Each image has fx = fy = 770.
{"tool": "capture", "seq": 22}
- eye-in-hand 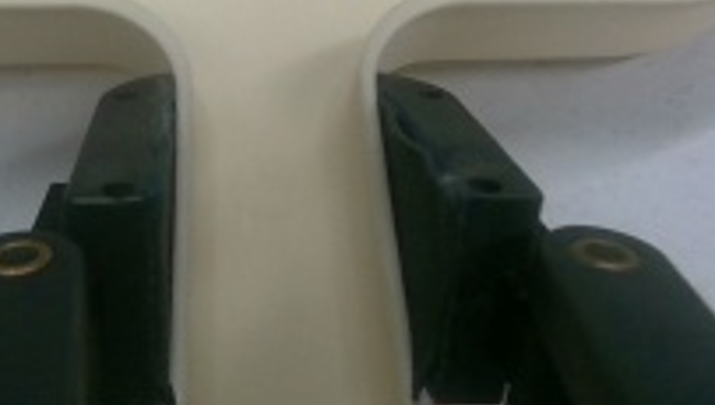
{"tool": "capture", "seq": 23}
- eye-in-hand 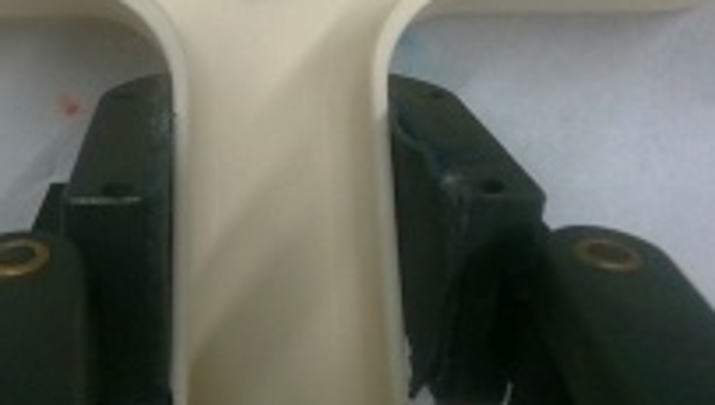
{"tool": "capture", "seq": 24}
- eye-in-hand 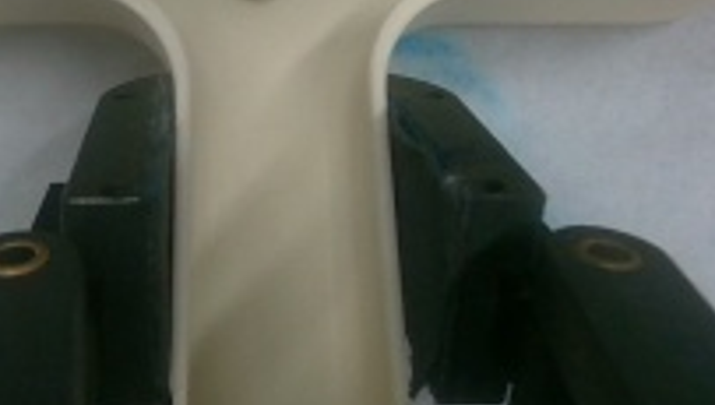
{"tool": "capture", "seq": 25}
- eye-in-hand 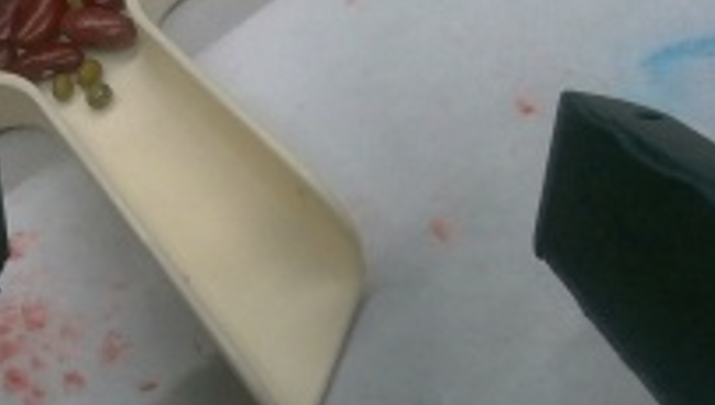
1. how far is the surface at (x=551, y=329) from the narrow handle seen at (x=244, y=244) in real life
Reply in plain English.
About 5 cm.
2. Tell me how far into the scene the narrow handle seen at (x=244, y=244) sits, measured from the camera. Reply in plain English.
The narrow handle seen at (x=244, y=244) sits about 14 cm away.
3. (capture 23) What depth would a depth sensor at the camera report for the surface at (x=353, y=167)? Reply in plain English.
Estimated at 10 cm.
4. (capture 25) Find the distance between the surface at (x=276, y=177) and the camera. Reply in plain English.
The depth is 14 cm.
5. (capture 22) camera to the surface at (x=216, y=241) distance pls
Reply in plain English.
About 10 cm.
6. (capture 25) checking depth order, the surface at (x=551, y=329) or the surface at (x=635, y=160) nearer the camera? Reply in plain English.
Pretty sure it's the surface at (x=635, y=160).
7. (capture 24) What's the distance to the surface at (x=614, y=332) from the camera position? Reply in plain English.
That's 6 cm.
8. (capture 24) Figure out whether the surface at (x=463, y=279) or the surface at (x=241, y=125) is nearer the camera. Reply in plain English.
The surface at (x=463, y=279) is nearer the lens.
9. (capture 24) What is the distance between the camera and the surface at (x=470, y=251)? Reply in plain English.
Somewhere near 7 cm.
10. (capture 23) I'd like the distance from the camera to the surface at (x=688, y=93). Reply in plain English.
12 cm or so.
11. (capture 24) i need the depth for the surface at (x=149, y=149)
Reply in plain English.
8 cm or so.
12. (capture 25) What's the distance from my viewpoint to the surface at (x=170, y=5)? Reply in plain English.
Roughly 16 cm.
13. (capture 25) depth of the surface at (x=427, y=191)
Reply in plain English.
It's about 14 cm away.
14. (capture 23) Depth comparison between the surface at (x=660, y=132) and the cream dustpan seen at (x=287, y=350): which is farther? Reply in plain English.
The surface at (x=660, y=132), I'd say.
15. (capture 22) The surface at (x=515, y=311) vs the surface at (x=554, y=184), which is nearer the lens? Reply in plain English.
That would be the surface at (x=515, y=311).
